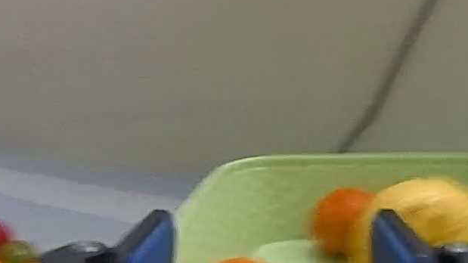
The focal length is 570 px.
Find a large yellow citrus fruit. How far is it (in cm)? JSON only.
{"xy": [444, 212], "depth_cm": 23.0}
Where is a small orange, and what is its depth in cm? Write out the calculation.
Pixel: (331, 223)
Edges: (321, 248), (351, 188)
Apparent span = sqrt((351 - 321)^2 + (248 - 188)^2) = 67 px
Actual span: about 3.9 cm
Distance from the camera = focal length * actual span / apparent span = 570 * 3.9 / 67 = 33.2 cm
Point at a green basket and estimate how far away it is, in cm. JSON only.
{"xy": [252, 205], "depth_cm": 34.1}
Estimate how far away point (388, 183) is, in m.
0.34
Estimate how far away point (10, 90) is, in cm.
58.1
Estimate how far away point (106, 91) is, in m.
0.54
